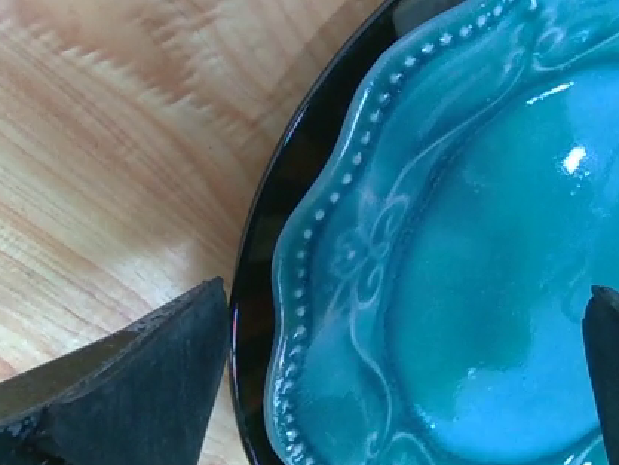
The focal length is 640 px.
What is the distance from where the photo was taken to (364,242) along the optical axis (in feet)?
0.49

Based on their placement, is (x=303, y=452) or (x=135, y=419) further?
(x=303, y=452)

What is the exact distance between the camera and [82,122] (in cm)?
15.7

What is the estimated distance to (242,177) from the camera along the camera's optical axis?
17.5 cm

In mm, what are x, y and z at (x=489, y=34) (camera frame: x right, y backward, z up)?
(41, -140, 45)

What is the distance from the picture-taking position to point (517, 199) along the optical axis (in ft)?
0.57

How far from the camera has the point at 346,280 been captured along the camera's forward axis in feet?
0.50

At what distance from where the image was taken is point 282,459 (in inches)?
6.21

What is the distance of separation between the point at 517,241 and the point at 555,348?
4.2cm

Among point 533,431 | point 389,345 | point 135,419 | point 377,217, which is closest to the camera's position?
point 135,419

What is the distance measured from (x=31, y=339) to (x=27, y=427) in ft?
0.34

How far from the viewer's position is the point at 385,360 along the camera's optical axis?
171mm

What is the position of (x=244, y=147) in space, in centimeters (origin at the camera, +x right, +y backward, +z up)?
(-1.6, -17.2, 2.2)

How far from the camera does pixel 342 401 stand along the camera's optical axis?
0.536 ft

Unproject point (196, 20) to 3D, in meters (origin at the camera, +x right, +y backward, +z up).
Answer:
(-0.026, -0.158, 0.051)

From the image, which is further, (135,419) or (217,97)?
(217,97)

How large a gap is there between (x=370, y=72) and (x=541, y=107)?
0.194ft

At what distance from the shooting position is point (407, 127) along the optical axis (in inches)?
5.65

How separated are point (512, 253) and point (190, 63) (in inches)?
3.96

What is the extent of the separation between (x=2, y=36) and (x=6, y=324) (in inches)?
2.65

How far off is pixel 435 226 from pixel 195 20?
0.08 m

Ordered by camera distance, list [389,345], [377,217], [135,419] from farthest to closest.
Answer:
[389,345]
[377,217]
[135,419]

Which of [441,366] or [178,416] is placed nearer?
[178,416]
